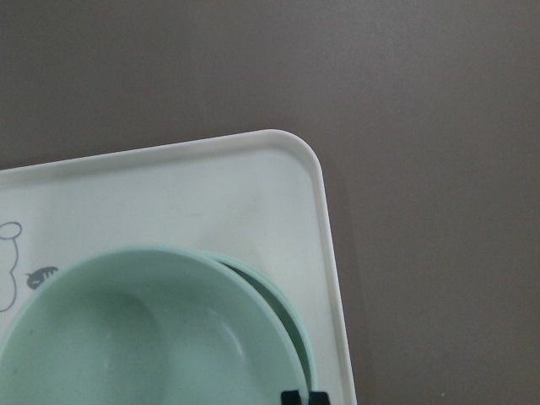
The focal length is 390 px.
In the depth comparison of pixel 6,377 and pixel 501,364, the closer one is pixel 6,377.
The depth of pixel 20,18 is 29 cm.
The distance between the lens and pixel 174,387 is 22 cm.
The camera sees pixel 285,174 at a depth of 27 cm.
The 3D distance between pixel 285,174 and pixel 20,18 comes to 23 cm.
